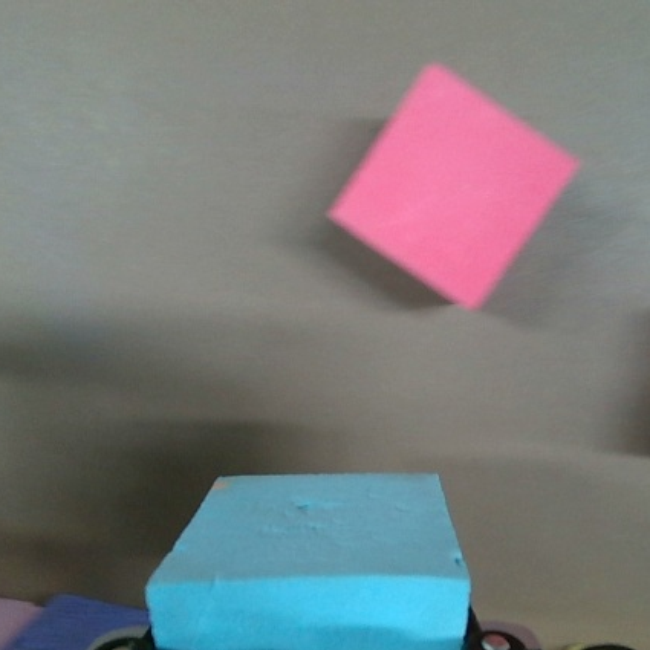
Do you know how wide the pink block at column 456, row 182 is?
(A) 60mm
(B) 30mm
(C) 236mm
(D) 119mm
A
How far is the pink block at column 456, row 182 from me, looking through this camera?
(A) 65mm
(B) 340mm
(C) 113mm
(D) 196mm
D
